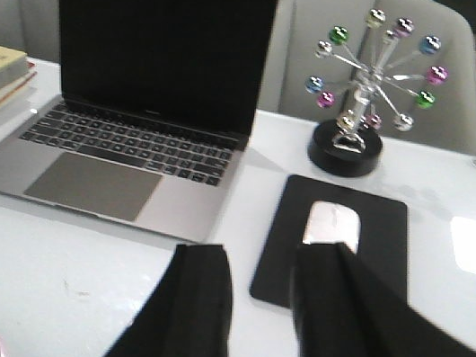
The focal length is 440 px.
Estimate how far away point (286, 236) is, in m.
0.517
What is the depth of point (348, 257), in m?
0.101
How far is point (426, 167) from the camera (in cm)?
65.4
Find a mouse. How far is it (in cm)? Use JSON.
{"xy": [332, 223], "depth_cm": 51.1}
